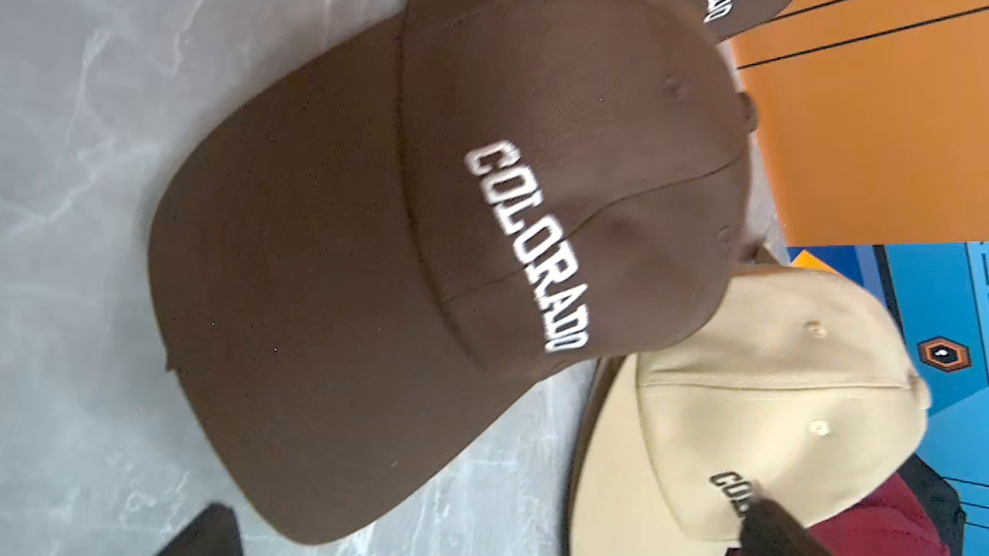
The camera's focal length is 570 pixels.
Query: Going from the top of the image toward the bottom, which do you get to later: the beige cap located at (783, 407) or the brown cap located at (459, 215)? Return JSON.
Result: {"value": "the beige cap"}
Query: To push the brown cap located at (459, 215) toward the beige cap located at (783, 407), which side of the brown cap located at (459, 215) does my hand go on, right or left, from the camera's view? Return JSON.
Result: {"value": "left"}
Query: If a robot used the beige cap located at (783, 407)'s position as its estimate of where the brown cap located at (459, 215) is, which way would that estimate be off in the image, right or left? Return JSON.
Result: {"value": "right"}
